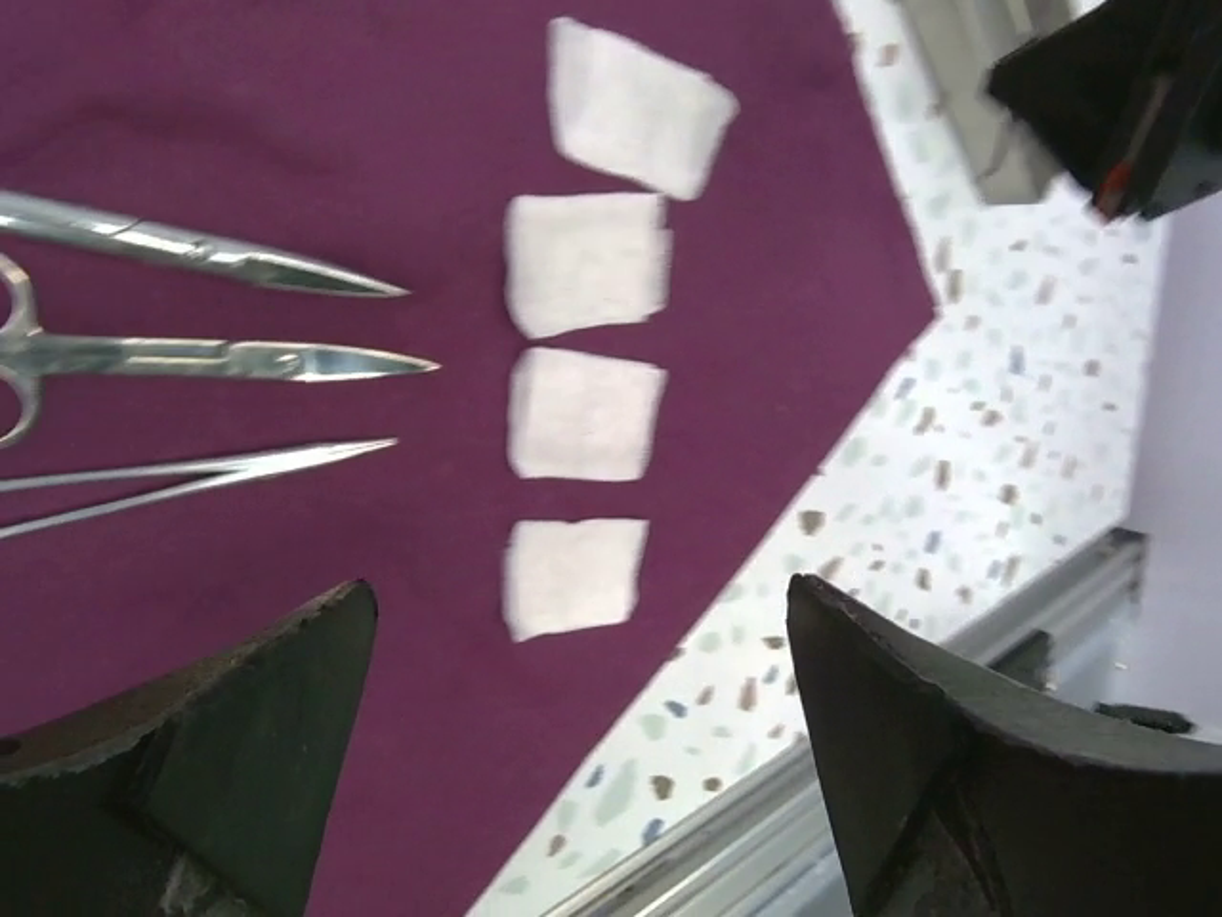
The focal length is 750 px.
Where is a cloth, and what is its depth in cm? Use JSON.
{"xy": [587, 256], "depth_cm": 28.0}
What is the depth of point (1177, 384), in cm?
65.9
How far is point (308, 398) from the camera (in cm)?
23.3
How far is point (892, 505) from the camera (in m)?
0.451
